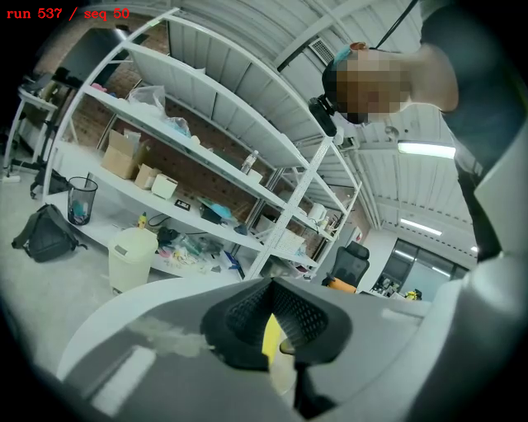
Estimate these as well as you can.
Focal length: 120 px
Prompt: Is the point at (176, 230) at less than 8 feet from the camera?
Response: Yes.

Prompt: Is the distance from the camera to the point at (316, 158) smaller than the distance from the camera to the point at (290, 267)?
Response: Yes.

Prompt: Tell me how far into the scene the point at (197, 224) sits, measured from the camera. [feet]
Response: 2.4 feet.

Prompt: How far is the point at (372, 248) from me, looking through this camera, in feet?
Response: 12.3 feet.

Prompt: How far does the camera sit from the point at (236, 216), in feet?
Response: 4.9 feet.

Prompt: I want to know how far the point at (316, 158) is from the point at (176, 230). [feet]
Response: 5.0 feet.

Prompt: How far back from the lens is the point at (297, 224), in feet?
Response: 6.5 feet.

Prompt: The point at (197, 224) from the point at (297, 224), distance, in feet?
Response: 5.1 feet.

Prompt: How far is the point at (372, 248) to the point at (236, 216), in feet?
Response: 16.3 feet.

